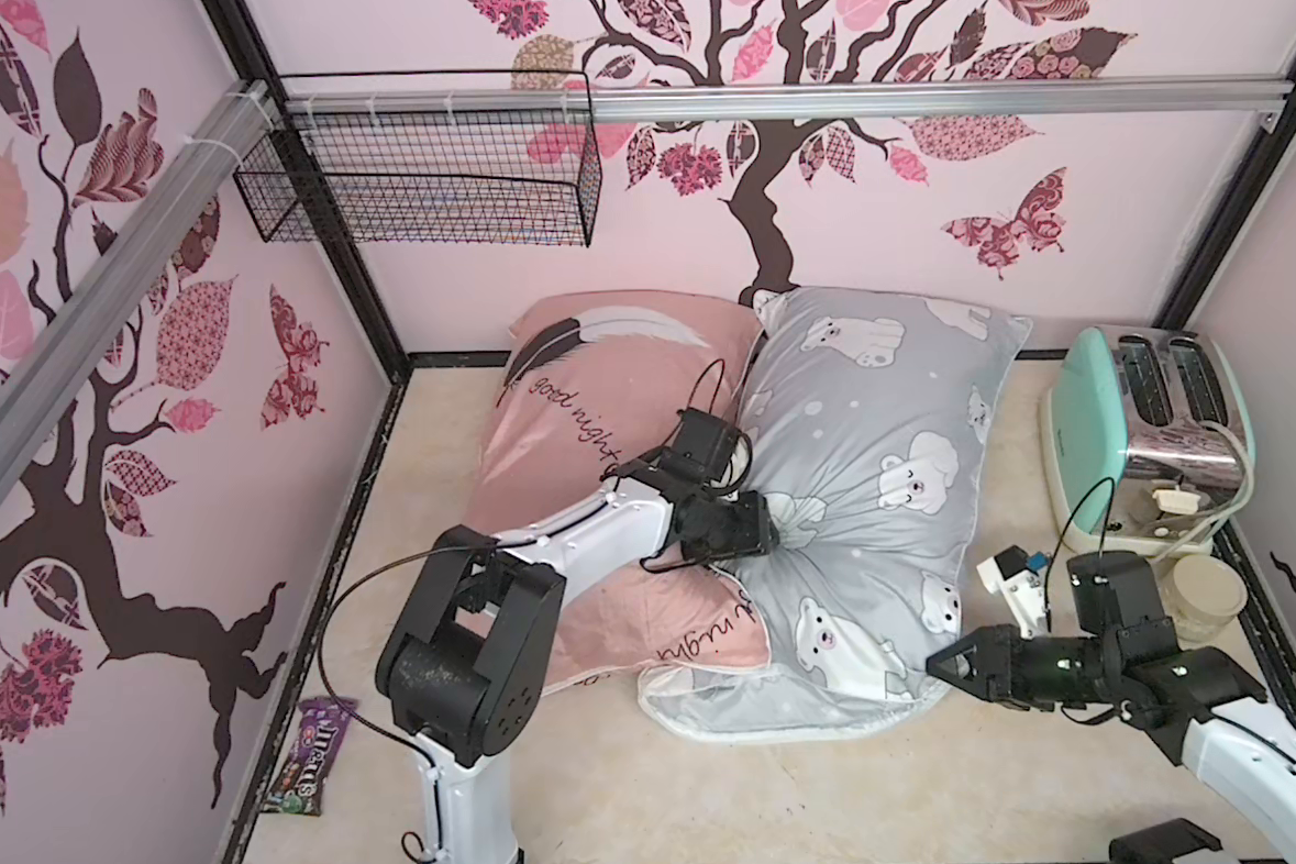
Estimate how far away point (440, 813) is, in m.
0.575
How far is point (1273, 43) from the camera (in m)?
0.933
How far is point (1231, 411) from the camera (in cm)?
92.0
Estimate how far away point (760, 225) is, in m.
1.126
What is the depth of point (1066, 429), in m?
1.072
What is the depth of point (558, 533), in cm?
57.8
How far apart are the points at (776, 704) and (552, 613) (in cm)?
43.3
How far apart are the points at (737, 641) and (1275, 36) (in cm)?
93.3
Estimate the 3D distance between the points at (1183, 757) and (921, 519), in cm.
34.4
